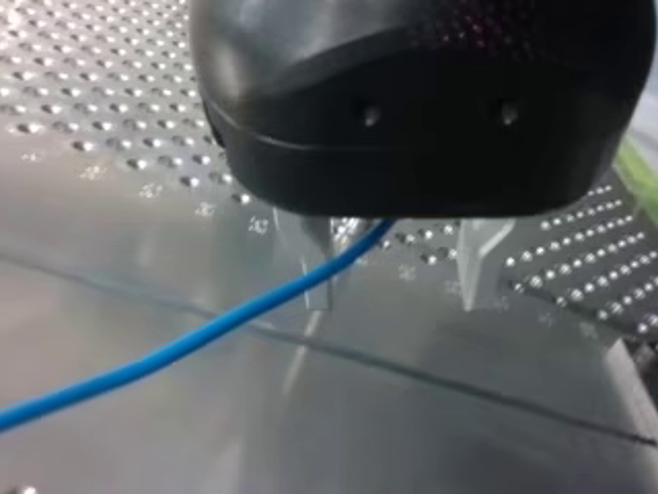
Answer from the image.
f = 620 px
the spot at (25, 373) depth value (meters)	0.15
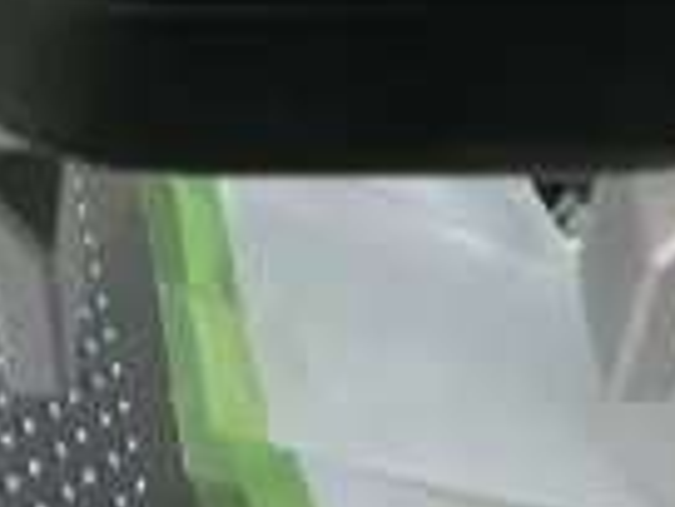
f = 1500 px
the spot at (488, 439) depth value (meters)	0.66
